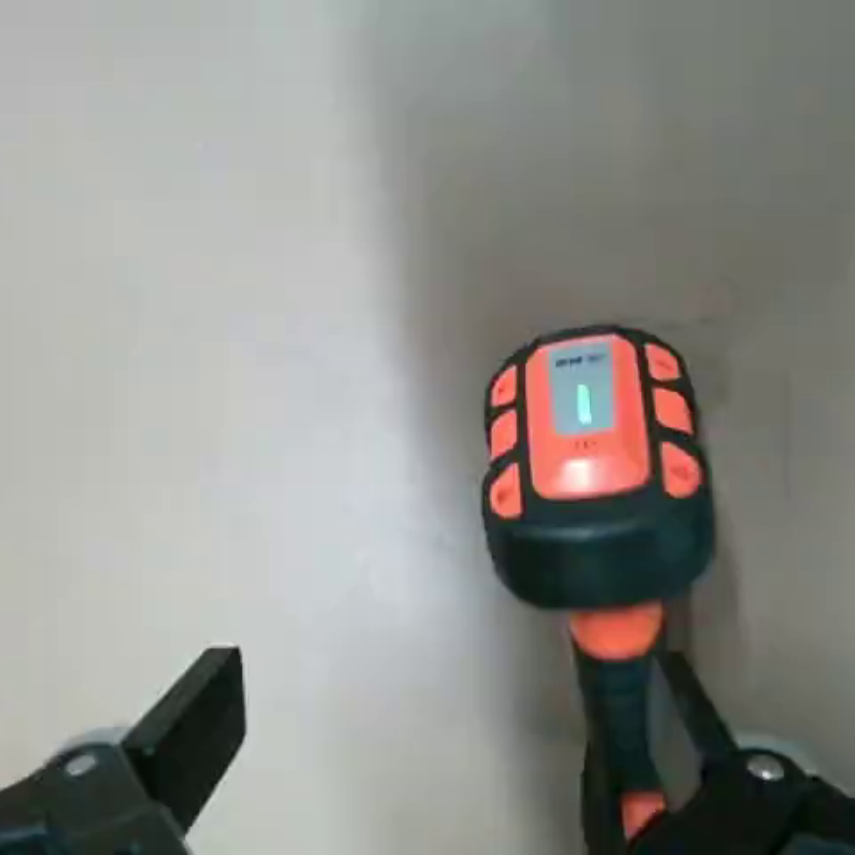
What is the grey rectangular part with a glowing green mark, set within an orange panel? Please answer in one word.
Screen
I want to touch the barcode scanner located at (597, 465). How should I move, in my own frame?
right: 38 millimeters, up: 38 millimeters, forward: 42 millimeters
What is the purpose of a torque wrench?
A torque wrench is used to tighten a fastener to a specified torque.
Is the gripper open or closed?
The gripper is open.
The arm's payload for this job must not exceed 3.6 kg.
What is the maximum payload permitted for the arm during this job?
3.6 kg
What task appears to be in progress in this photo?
The gripper appears to be picking up or putting down a handheld electronic device.
